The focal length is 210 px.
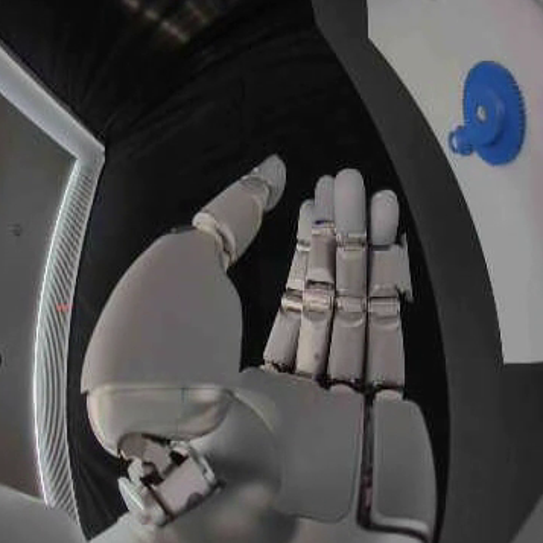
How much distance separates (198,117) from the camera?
3.110 feet

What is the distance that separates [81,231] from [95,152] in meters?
0.535

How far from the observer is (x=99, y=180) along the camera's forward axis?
1253 millimetres

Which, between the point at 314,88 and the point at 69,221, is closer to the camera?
the point at 314,88

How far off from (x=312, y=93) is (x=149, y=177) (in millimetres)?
930

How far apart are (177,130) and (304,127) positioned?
74.7 centimetres

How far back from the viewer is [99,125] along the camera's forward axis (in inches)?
43.60

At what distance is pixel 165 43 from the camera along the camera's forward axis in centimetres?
79.9

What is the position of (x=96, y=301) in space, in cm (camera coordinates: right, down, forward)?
(-108.2, 17.4, 101.1)

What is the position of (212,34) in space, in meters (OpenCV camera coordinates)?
(-0.321, -1.085, 0.846)

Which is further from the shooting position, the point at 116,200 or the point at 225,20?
the point at 116,200

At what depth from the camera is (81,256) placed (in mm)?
1165

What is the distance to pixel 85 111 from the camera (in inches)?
37.06

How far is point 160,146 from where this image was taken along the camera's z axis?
1021 mm

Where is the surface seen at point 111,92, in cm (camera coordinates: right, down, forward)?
(-106.7, -96.0, 92.4)

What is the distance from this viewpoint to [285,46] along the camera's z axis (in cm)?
84.1

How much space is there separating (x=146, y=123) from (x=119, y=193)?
0.439 metres

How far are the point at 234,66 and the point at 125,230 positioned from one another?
989mm

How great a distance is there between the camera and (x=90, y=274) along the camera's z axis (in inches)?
42.62

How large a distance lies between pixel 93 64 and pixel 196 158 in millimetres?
905
